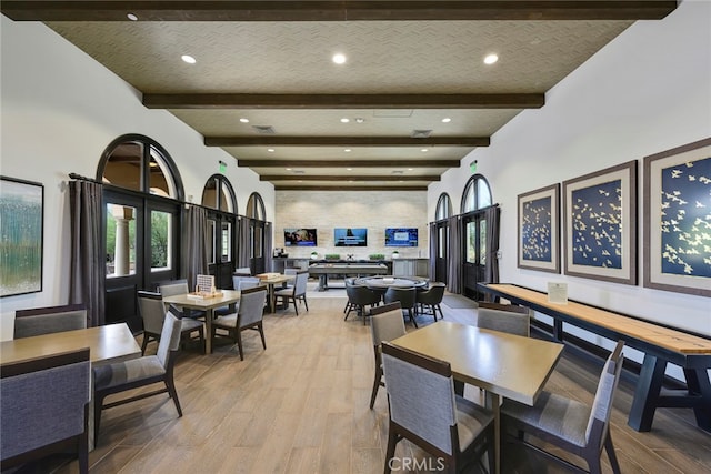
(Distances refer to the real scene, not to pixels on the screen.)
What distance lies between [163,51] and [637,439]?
5.94m

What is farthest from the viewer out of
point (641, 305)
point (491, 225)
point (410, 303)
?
point (491, 225)

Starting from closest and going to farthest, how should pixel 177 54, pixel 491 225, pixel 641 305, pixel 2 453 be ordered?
pixel 2 453, pixel 641 305, pixel 177 54, pixel 491 225

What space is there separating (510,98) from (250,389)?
521 centimetres

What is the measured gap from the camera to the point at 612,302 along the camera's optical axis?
3.09 metres

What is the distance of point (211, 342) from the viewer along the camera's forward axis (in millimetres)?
3961

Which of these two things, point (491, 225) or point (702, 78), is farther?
point (491, 225)

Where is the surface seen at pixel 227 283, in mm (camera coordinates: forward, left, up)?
(7453, 3426, -1246)

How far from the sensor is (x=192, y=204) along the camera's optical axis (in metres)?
5.55

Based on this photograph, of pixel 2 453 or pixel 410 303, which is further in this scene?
pixel 410 303

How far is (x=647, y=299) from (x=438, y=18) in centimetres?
335

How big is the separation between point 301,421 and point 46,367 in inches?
67.4

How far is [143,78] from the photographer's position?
3932mm

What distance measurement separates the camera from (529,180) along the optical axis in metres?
4.62

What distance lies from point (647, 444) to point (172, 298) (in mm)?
5083

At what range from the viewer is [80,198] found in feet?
10.5

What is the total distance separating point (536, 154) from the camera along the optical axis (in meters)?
4.46

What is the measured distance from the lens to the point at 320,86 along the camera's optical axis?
405cm

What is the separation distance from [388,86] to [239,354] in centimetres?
424

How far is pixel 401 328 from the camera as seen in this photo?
2.70 meters

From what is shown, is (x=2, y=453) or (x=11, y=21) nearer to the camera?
(x=2, y=453)

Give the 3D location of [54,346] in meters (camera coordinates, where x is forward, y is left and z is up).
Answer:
(2.04, 2.19, -0.80)

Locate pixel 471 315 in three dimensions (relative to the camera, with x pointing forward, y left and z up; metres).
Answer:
(5.62, -2.34, -1.59)
